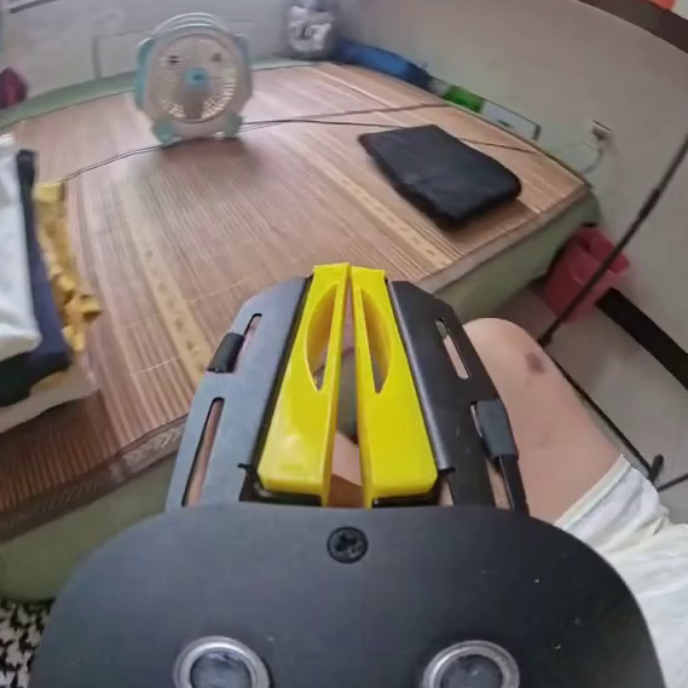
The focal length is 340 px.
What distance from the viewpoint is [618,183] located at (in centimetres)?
121.2

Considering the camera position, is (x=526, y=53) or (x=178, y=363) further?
(x=526, y=53)

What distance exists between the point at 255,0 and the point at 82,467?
2.476m

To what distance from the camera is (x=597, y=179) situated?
1.282m

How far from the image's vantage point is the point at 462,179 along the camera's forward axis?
2.683 ft

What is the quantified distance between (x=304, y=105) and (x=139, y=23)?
1255 millimetres

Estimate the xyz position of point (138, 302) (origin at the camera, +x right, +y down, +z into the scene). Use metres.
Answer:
(-0.348, -0.058, 0.514)

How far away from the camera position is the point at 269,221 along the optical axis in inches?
26.95

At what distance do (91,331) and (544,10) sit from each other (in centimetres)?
215.8

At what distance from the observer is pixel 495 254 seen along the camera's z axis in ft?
2.453

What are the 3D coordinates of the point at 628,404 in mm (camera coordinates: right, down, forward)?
(1374, 356, 1318)

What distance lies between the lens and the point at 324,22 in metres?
1.488

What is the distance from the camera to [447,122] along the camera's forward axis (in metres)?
1.220

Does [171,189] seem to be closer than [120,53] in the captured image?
Yes

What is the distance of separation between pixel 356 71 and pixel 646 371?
238.7cm

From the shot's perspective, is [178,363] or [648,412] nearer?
[178,363]

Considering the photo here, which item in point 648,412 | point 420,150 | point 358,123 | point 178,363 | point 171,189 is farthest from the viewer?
point 648,412

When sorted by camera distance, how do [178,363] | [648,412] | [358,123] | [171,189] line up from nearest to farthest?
[178,363]
[171,189]
[358,123]
[648,412]

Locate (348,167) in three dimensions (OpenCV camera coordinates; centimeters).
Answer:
(1.2, -48.9, 86.3)

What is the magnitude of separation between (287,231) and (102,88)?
5.125 ft

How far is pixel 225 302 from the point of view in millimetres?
554

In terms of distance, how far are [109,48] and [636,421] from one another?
3.357 m

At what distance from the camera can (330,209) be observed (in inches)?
29.16
